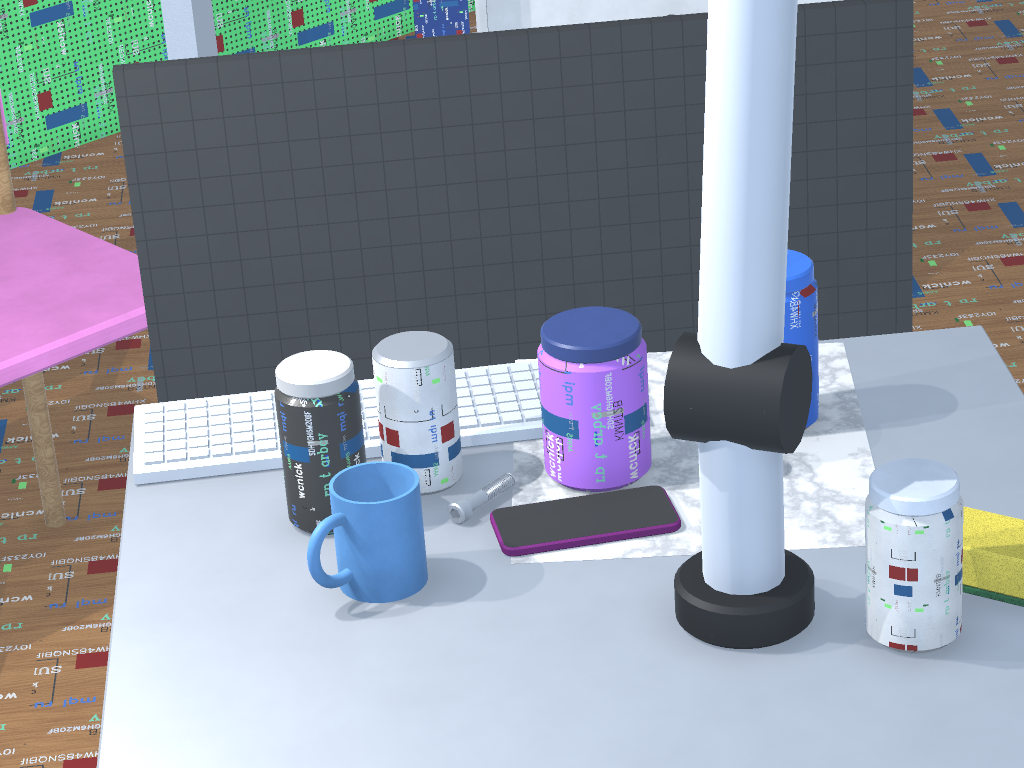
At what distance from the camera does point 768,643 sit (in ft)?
6.118

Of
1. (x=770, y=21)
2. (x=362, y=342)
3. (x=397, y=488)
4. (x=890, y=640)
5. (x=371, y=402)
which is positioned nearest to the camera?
(x=770, y=21)

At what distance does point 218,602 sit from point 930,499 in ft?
1.823

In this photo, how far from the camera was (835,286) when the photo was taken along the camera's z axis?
105.05 inches

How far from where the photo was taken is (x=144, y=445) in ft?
7.180

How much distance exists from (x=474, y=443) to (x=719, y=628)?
387 millimetres

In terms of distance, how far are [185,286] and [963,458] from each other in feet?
2.861

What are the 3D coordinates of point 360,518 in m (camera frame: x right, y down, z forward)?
(-0.113, 0.101, 1.931)

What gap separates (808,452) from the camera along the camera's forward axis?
213.6 centimetres

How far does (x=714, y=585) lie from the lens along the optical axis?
187.8 cm

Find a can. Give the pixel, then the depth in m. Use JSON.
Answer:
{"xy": [419, 407], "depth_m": 2.073}

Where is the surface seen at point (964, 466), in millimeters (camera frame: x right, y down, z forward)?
(368, 67, 2098)

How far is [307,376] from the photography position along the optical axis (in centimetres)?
201.0

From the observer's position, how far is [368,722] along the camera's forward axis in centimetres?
181.5

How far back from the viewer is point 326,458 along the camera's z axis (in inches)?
79.78

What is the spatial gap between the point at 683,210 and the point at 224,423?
2.026 feet

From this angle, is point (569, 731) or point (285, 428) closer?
point (569, 731)

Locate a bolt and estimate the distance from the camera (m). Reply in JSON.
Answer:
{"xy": [478, 499], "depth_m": 2.072}

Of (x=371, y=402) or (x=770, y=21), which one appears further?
(x=371, y=402)
